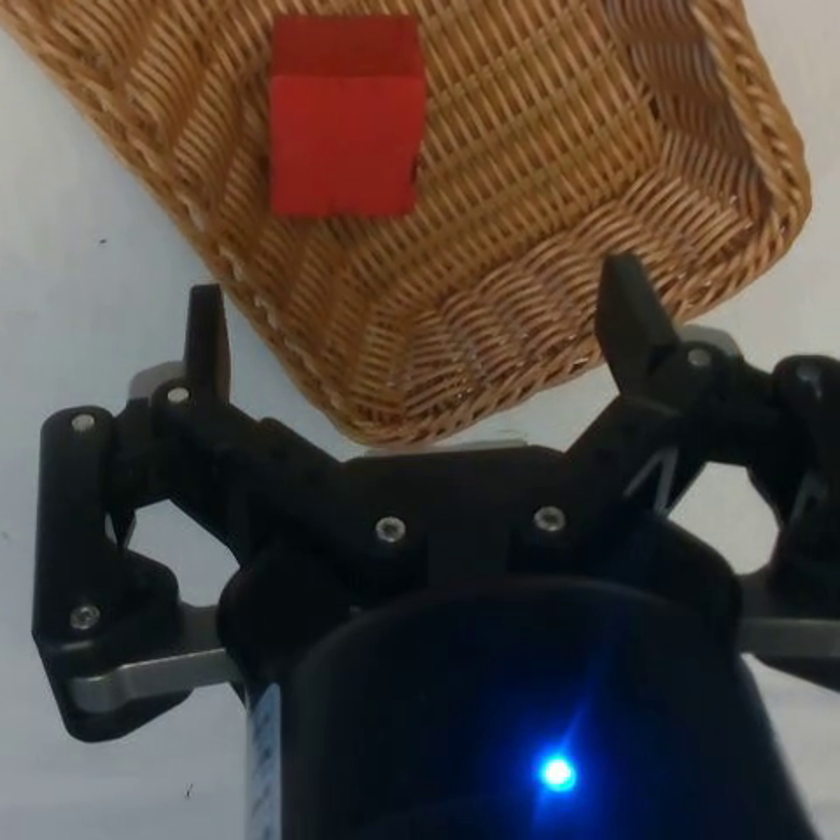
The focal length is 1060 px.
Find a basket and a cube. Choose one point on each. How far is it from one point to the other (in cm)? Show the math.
Basket: at (601, 126), depth ≈ 41.0 cm
Cube: at (347, 91), depth ≈ 33.8 cm
Gap across the image ≈ 10.2 cm
Depth gap = 41.0 - 33.8 = 7.2 cm
Distance = √(gap across the image² + depth gap²) = √(10.2² + 7.2²) = 12.5 cm
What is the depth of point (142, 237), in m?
0.441
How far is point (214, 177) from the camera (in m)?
0.376
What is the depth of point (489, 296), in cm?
44.4
